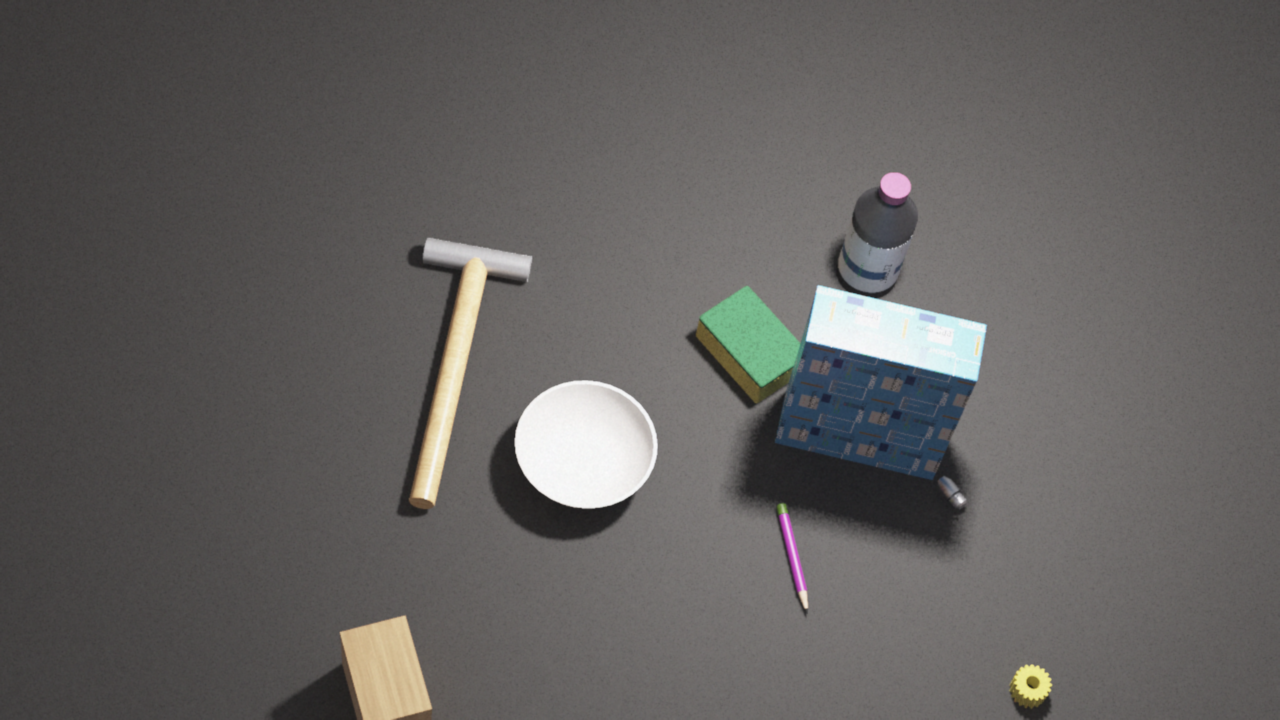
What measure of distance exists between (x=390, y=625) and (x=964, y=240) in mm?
775

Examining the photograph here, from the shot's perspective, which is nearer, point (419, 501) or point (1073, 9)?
point (419, 501)

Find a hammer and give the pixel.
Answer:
[456, 349]

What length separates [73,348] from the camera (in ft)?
7.619

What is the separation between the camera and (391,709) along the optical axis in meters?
2.086

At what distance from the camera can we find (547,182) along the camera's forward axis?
246.9 centimetres

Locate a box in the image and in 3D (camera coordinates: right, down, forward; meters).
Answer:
(879, 382), at (0.228, 0.021, 2.191)

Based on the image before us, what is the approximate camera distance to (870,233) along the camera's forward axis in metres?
2.330

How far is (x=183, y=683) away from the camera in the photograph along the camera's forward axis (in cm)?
216.1

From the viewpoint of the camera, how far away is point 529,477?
2249 millimetres

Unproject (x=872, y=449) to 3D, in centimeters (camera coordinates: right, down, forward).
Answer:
(23.3, 9.0, 230.6)

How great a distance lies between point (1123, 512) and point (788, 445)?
0.346 meters

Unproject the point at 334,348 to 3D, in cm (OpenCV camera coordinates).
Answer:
(-31.1, -1.2, 234.8)

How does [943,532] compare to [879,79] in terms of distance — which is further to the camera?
[879,79]

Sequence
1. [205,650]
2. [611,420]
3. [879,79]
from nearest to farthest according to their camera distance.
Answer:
1. [205,650]
2. [611,420]
3. [879,79]

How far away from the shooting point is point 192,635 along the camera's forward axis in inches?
86.04

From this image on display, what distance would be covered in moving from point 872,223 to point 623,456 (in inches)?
13.54

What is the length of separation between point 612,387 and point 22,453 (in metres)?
0.584

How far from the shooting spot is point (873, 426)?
2266mm
